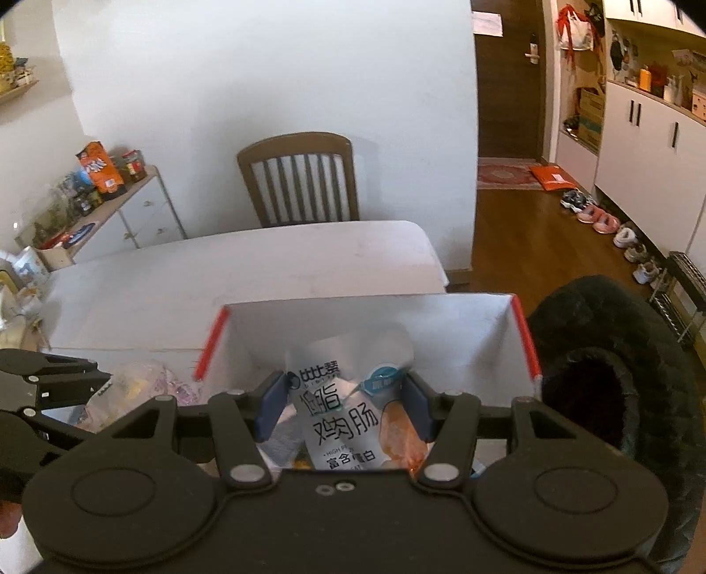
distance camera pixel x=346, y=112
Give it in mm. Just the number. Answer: 1026
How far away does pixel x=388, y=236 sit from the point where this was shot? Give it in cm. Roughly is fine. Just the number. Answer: 55
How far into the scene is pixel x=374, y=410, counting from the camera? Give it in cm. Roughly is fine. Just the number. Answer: 13
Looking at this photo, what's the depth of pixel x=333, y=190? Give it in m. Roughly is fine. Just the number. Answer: 1.17
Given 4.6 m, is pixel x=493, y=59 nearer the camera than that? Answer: Yep
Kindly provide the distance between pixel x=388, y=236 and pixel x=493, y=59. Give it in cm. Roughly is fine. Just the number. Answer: 251
